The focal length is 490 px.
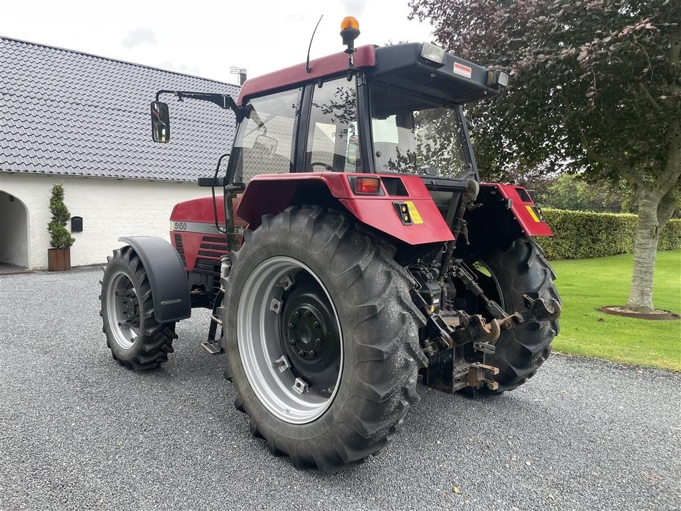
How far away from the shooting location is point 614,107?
20.2ft

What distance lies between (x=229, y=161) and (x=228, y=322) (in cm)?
130

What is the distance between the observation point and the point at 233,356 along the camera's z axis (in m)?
2.97

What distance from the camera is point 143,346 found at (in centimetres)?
383

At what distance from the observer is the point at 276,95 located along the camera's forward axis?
3.32 metres

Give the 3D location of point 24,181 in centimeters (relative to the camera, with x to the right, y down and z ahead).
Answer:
(-696, -163, 1080)

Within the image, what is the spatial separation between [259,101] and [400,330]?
2.06 meters

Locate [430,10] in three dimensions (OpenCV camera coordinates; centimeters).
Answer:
(124, -337, 676)

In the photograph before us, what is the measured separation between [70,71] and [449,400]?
14.2 metres

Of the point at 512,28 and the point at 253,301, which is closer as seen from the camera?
the point at 253,301

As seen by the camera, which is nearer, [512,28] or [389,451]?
[389,451]

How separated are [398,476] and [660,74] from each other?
5659 millimetres

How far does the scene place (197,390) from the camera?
364 centimetres

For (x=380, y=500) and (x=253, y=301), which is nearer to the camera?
(x=380, y=500)

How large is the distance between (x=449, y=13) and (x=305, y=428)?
6.03 metres

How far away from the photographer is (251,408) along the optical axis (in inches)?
112

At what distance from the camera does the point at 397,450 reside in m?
2.79

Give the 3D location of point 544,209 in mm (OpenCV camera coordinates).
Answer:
(6303, -1425, 15109)

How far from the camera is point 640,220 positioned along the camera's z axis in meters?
7.08

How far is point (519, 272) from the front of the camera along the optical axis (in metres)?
3.30

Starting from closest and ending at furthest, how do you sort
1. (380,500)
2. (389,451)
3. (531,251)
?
(380,500) < (389,451) < (531,251)

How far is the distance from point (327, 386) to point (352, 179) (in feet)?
4.25

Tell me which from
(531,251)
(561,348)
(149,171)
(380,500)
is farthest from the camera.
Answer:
(149,171)
